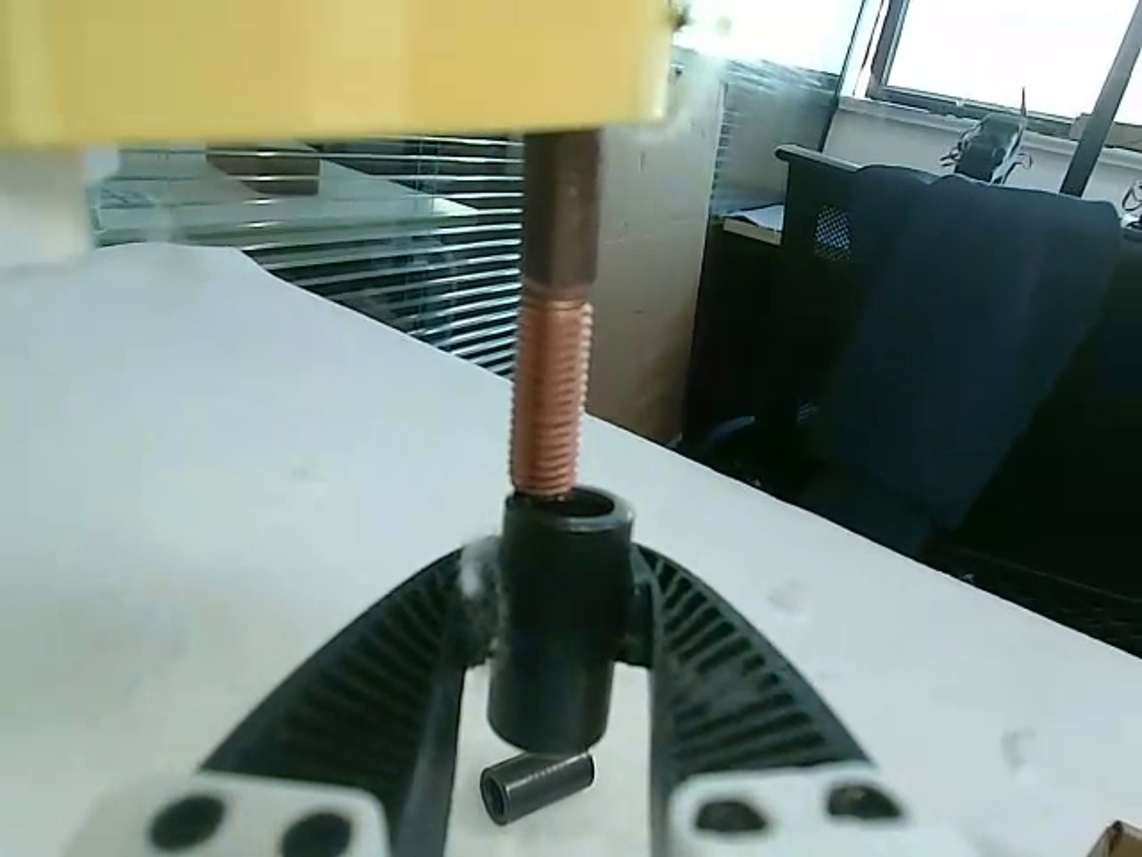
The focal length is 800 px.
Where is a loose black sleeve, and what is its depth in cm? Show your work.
Position in the image: (536, 786)
Opposite edges: (484, 801), (592, 758)
Size in the image = √((592 - 484)² + (801 - 758)²) = 116 px
Physical size ≈ 3.9 cm
Distance from the camera = focal length · physical size / size in the image = 800 · 3.9 / 116 = 26.9 cm
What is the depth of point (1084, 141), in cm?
147.5
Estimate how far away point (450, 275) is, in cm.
124.9
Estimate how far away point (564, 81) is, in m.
0.085
